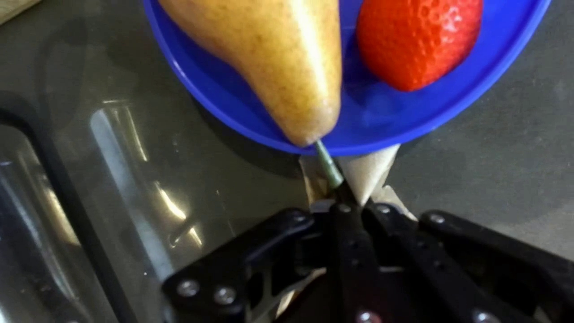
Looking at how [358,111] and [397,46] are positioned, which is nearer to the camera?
[397,46]

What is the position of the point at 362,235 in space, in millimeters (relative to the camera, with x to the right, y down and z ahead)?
(23, 23, 102)

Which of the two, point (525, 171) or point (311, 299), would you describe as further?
point (525, 171)

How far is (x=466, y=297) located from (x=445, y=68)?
74 mm

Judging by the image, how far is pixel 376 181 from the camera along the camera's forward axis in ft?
0.45

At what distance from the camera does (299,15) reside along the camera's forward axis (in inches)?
4.00

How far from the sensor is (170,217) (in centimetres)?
20.4

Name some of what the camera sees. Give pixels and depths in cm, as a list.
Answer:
- blue bowl (386, 124): 12.8 cm

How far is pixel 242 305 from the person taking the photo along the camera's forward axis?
8.7 cm

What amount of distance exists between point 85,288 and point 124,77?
12.6 cm

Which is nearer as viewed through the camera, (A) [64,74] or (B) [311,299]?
(B) [311,299]

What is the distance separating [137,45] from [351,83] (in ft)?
0.39

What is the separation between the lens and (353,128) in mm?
133

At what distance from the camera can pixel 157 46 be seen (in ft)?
0.58

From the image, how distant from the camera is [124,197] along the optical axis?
0.21 m

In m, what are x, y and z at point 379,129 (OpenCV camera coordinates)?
(0.036, -0.012, 0.128)

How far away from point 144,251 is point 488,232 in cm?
19.5

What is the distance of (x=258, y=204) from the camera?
18.8cm
